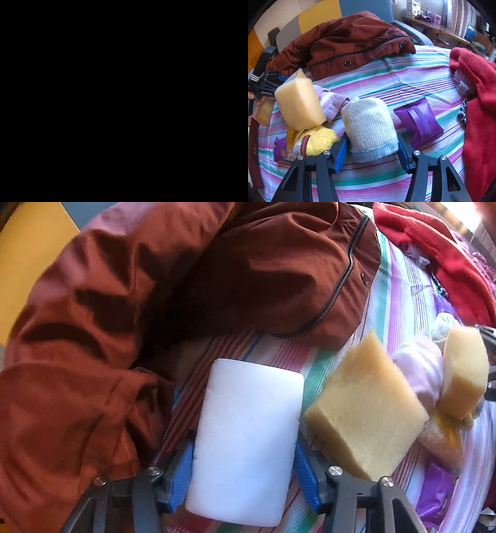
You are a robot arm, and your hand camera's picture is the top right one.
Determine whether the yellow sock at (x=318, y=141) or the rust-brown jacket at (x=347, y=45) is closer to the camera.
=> yellow sock
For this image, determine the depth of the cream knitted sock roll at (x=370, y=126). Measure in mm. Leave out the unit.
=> 92
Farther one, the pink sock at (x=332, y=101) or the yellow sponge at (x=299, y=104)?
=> pink sock
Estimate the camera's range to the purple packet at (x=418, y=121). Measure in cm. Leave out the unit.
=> 9.9
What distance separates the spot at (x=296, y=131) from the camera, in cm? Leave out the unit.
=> 10.4
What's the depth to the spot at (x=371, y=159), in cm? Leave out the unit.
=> 8.5
